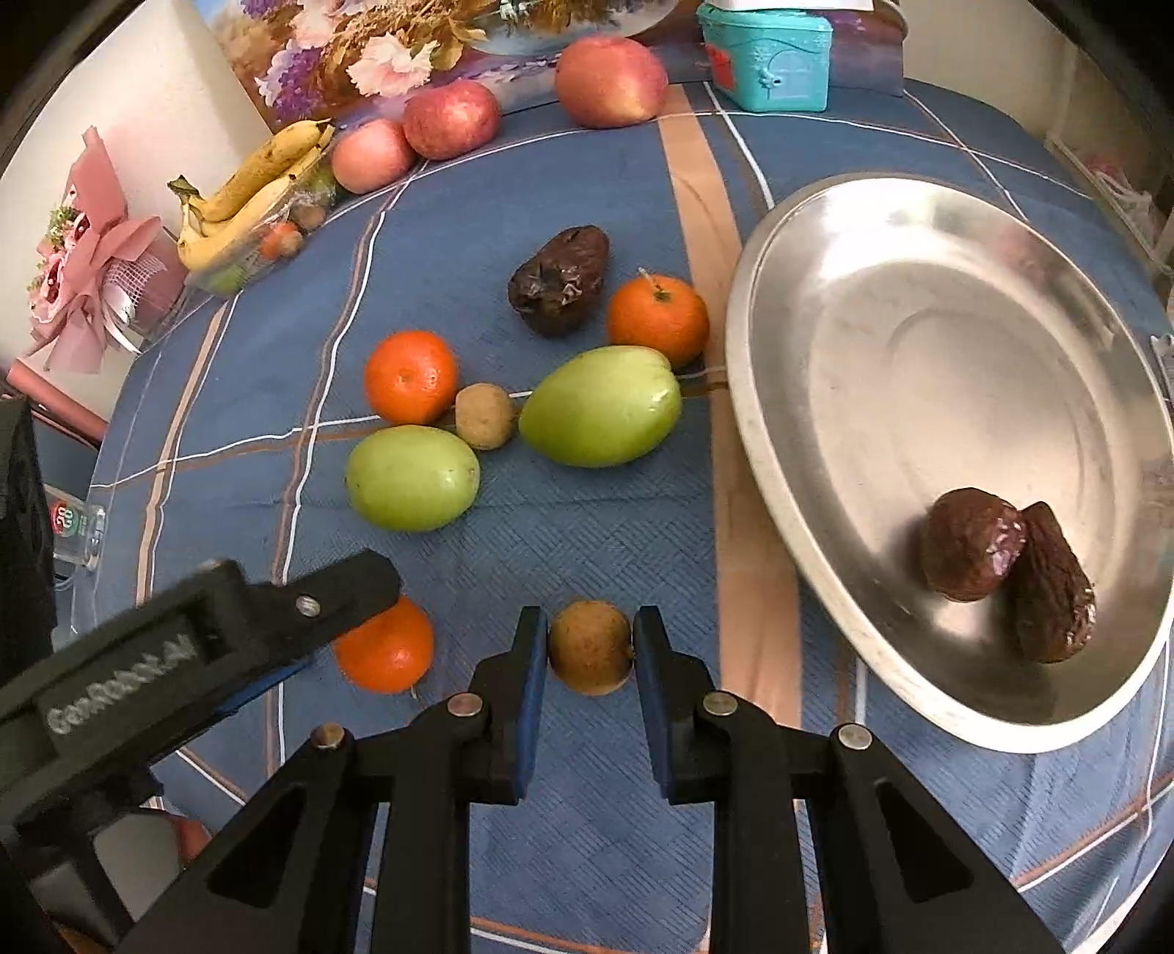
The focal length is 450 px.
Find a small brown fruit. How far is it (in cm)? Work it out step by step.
Pixel: (591, 646)
Edge pixels: (591, 599), (591, 696)
Span in pixels = 696 - 599 = 97 px
Actual span ≈ 2.6 cm
Distance from the camera = focal length × actual span / span in pixels = 450 × 2.6 / 97 = 12.1 cm
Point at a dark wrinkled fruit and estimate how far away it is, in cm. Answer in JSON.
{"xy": [560, 279], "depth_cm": 15.2}
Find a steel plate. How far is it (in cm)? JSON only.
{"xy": [880, 293], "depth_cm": 14.4}
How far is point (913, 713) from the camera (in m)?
0.102
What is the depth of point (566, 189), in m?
0.201
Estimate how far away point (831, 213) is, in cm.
13.5
